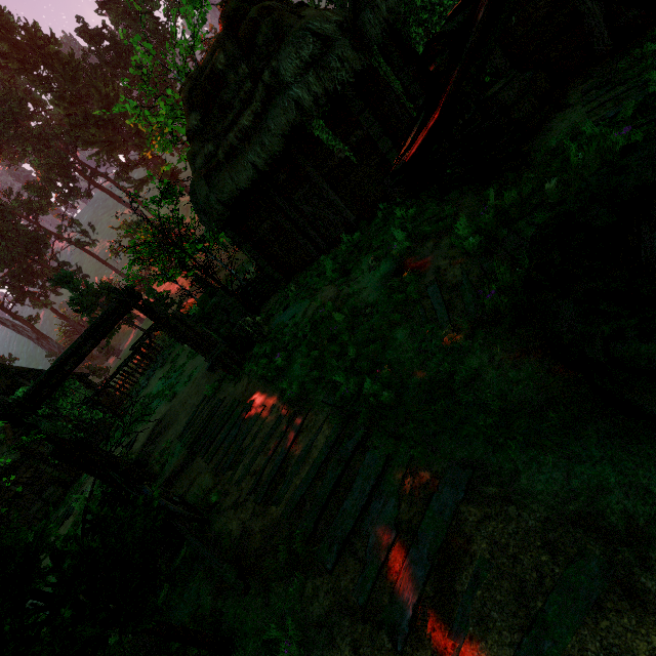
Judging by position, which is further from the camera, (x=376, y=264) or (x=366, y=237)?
(x=366, y=237)

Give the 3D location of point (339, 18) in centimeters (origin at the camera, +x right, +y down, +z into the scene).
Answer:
(26, -676, 717)

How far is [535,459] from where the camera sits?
2.53 meters

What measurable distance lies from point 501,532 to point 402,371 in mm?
2046

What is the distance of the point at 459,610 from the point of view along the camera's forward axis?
2.28 meters

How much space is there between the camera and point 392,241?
7109 millimetres

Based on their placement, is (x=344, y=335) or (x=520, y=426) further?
(x=344, y=335)

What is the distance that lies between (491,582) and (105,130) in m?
55.5

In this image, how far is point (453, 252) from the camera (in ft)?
16.9

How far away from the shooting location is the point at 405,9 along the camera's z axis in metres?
6.75

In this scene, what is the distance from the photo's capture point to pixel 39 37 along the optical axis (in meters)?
36.9

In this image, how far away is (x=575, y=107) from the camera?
543 cm

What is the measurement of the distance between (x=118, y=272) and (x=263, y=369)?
51.6 meters

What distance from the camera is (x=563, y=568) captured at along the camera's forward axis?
2.05 metres

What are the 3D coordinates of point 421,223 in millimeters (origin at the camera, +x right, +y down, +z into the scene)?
(1840, -2041, 6434)

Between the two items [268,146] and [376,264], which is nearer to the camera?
[376,264]

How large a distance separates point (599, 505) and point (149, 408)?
16867 mm

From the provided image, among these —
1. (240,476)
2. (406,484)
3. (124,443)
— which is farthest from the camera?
(124,443)

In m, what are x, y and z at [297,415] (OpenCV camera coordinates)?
(-0.51, 1.48, 5.53)

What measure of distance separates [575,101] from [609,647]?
7.21 m

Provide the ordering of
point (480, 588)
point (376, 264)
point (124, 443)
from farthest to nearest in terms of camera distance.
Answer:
1. point (124, 443)
2. point (376, 264)
3. point (480, 588)

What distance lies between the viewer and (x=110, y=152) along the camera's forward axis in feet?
139

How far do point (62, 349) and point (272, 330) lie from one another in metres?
46.2
